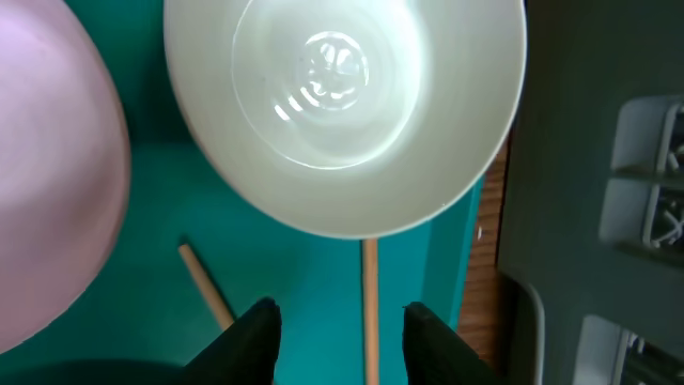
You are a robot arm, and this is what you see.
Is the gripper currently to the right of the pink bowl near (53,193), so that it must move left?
Yes
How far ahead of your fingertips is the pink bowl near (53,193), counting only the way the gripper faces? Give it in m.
0.044 meters
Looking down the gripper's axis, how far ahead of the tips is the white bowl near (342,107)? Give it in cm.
8.4 centimeters
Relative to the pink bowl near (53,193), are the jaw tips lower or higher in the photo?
Lower
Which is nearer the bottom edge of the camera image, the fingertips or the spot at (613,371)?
The spot at (613,371)
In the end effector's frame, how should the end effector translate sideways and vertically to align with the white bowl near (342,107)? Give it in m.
0.001 meters to the right; 0.038 meters up
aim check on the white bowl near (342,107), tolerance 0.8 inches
No
